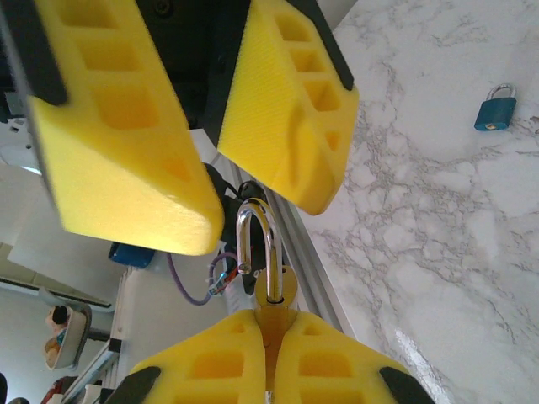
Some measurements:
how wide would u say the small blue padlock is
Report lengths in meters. 0.024 meters
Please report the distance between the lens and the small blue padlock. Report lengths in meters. 0.269 meters
